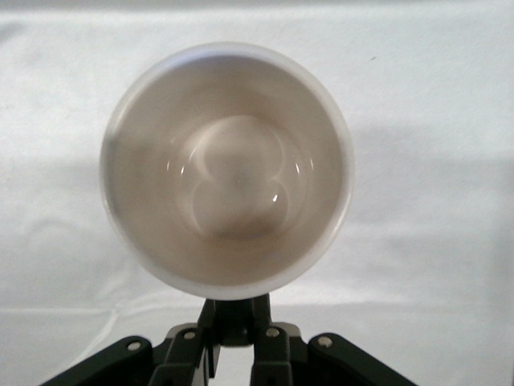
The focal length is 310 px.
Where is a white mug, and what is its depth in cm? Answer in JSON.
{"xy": [227, 161], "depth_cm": 18.7}
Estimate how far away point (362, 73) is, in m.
0.296
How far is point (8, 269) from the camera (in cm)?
33.4
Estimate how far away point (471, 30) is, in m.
0.288
